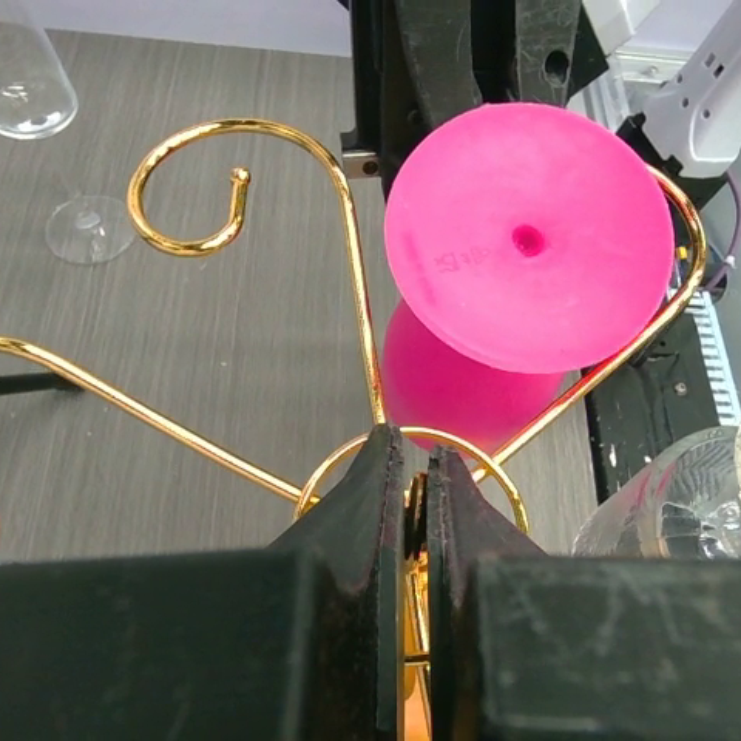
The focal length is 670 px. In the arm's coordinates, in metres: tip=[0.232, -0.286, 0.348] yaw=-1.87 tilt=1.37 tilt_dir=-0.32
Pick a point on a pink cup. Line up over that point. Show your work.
Pink cup: pixel (527, 216)
Spot straight below the gripper: (380, 640)
Error right in the image ≈ 0.027 m
Error up in the image ≈ 0.063 m
Image right, in the arm's axes = (cos(yaw), sin(yaw)) = (cos(-1.87), sin(-1.87)) = (-0.295, -0.956)
Image up, in the arm's axes = (-sin(yaw), cos(yaw)) = (0.956, -0.295)
Move = error right × image right + error up × image up = 0.027 × (-0.295, -0.956) + 0.063 × (0.956, -0.295) = (0.052, -0.044) m
Goal = tip + move = (0.232, -0.286) + (0.052, -0.044) = (0.284, -0.330) m
Length of the move = √(0.052² + (-0.044)²) = 0.068 m
Lined up to begin with (within 0.02 m)? 0.068 ≥ 0.02, so no
